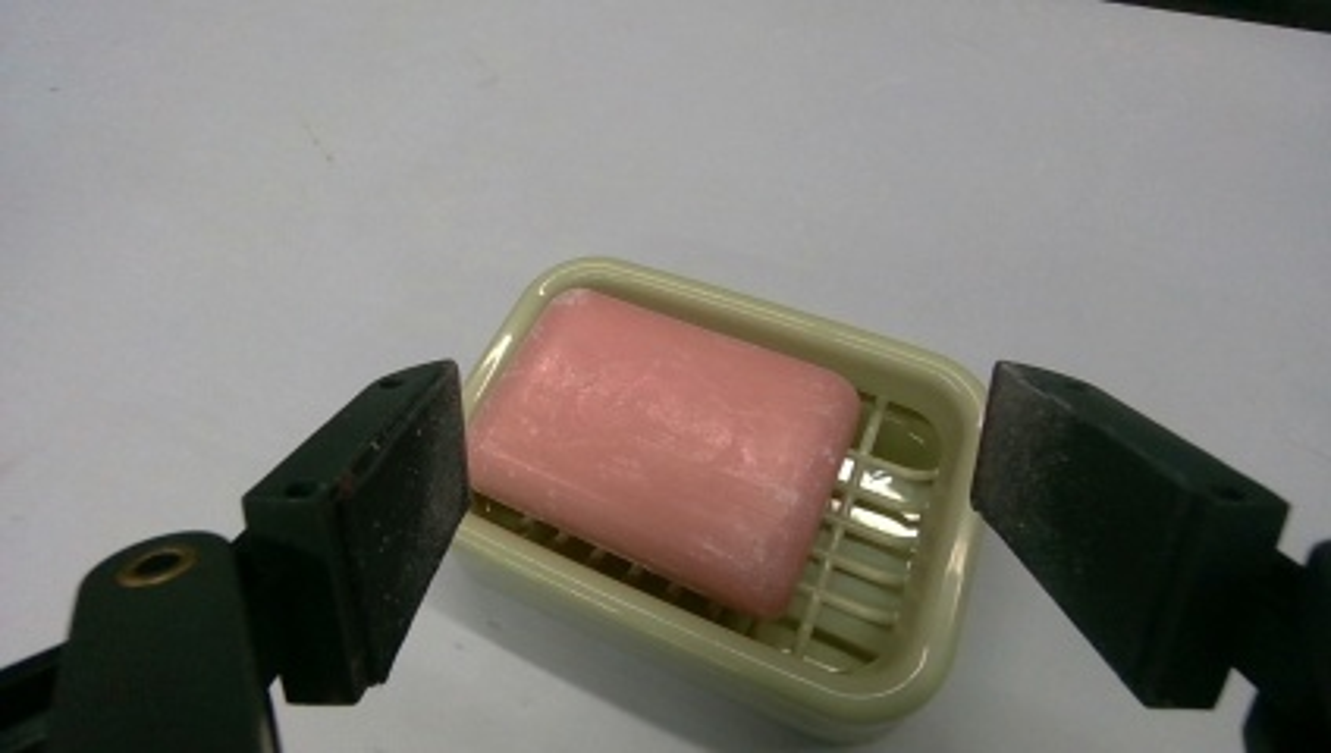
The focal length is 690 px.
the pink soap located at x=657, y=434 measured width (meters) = 0.051
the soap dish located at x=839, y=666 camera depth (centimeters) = 13.9
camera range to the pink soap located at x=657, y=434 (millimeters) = 142
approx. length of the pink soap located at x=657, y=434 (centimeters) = 7.5
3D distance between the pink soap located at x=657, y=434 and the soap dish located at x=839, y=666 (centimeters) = 6.0
